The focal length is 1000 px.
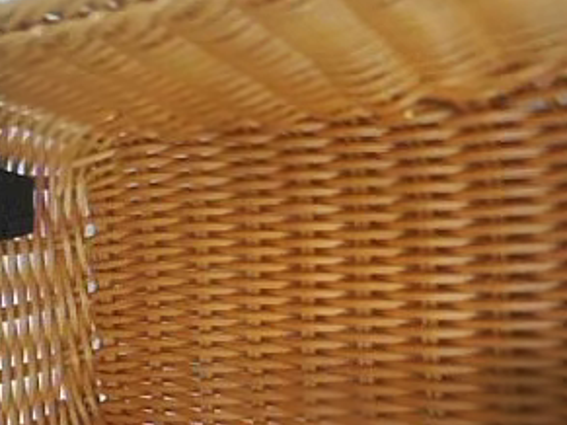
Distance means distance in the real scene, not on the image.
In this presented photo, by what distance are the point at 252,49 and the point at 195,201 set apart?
112mm

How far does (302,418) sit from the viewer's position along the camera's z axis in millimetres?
343

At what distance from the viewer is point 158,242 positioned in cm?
38.9

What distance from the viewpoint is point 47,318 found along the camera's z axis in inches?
14.93

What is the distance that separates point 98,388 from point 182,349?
41 mm

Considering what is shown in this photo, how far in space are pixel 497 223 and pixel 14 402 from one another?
7.49 inches

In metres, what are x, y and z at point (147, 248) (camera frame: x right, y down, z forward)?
(-0.054, 0.015, 0.391)

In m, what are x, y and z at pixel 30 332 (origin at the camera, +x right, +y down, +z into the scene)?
(-0.096, 0.046, 0.372)

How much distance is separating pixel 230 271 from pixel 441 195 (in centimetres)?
9.5

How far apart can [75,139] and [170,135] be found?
38 mm

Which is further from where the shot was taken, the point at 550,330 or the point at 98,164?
the point at 98,164

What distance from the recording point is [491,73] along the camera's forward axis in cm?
27.2

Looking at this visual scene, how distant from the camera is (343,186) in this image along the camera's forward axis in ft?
1.082

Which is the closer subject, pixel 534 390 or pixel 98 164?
pixel 534 390

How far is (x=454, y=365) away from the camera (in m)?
0.302

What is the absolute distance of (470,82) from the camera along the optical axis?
11.01 inches

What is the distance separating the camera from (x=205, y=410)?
373 millimetres

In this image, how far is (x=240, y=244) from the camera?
363 millimetres

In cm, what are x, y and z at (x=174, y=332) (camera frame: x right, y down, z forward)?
(-4.3, 4.8, 38.3)

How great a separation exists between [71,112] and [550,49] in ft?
0.591
